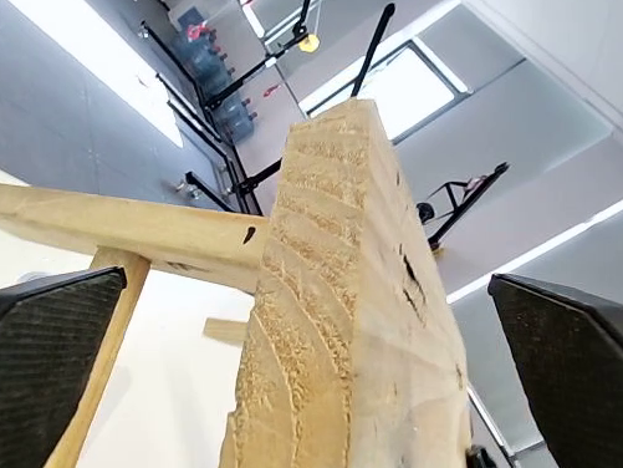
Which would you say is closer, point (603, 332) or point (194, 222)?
point (603, 332)

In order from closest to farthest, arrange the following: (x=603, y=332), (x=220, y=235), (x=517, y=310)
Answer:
(x=603, y=332), (x=517, y=310), (x=220, y=235)

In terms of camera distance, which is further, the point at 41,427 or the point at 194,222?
the point at 194,222

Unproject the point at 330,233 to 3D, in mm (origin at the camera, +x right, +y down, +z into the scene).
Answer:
(4, 0, 78)

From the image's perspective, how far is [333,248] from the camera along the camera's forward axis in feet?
0.245

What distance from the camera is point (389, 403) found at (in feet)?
0.234

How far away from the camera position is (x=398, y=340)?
83mm

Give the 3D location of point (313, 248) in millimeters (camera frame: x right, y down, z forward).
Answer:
(1, 3, 77)

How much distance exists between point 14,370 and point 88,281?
0.026 metres

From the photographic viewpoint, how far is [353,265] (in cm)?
7.0

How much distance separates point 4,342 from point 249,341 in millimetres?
39

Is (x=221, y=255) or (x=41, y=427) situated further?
(x=221, y=255)

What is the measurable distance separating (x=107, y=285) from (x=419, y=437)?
3.41 inches

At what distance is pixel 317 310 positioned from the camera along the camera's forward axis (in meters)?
0.067

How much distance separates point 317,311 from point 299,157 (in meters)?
0.046

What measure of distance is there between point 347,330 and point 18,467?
0.201 feet

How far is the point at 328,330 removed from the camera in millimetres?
64

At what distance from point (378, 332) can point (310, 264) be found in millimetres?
19

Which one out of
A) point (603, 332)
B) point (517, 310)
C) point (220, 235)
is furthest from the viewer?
point (220, 235)

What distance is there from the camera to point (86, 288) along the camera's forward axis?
8.5cm

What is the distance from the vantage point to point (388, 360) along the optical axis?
2.94 inches

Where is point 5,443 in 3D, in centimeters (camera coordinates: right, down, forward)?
(-5.0, 3.5, 6.1)

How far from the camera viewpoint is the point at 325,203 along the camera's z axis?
0.277 ft
